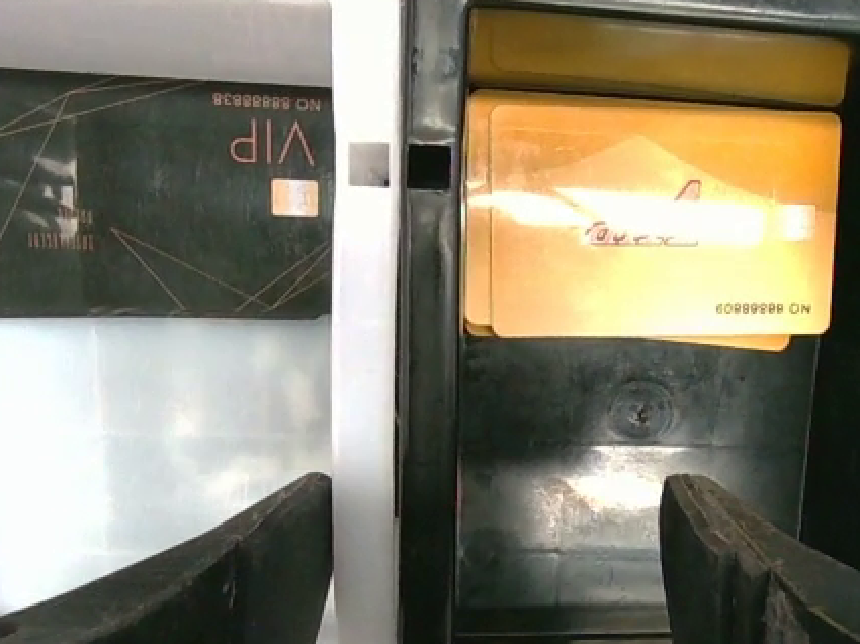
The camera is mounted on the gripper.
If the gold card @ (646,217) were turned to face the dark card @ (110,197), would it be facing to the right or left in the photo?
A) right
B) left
B)
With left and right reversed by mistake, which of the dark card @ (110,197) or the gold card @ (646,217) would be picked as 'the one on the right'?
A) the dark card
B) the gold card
A)
